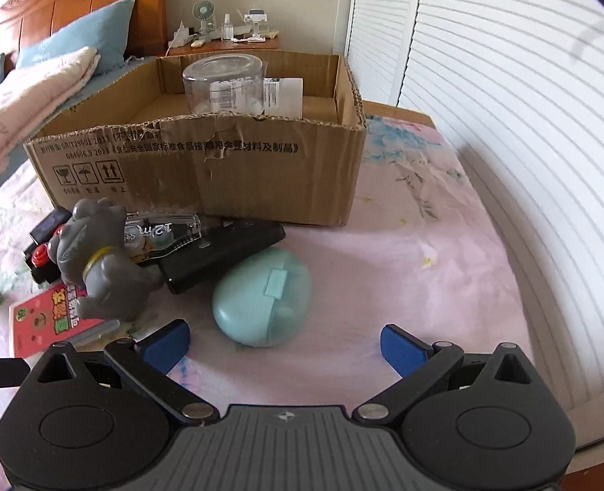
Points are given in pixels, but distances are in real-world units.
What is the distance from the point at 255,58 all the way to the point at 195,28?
1.301 m

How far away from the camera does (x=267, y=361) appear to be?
138 mm

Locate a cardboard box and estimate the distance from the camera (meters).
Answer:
(217, 162), 0.163 meters

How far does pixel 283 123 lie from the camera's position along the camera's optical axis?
0.144 metres

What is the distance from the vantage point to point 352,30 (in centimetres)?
107.6

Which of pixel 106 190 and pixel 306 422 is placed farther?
pixel 106 190

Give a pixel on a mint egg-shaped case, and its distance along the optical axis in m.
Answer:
[263, 298], 0.139 m

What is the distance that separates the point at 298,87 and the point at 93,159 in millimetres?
172

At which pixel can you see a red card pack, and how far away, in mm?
(50, 318), 127 mm

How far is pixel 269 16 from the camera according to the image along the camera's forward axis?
1.080 meters

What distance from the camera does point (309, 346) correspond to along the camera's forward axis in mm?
146

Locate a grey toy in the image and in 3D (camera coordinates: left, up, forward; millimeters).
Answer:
[101, 262], at (96, -7, 119)

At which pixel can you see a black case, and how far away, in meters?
(221, 254), 0.145 meters

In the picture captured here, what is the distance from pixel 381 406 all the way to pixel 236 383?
9.2cm

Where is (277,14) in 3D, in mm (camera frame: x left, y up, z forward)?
(96, 1079, 1078)

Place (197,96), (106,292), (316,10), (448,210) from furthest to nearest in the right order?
(316,10)
(448,210)
(197,96)
(106,292)

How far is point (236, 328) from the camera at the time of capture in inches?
5.30

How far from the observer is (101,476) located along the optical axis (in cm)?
2.9

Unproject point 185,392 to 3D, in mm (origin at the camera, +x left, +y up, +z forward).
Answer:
(27, -35, 61)

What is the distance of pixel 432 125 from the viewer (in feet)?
1.194

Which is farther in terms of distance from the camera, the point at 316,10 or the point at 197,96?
the point at 316,10
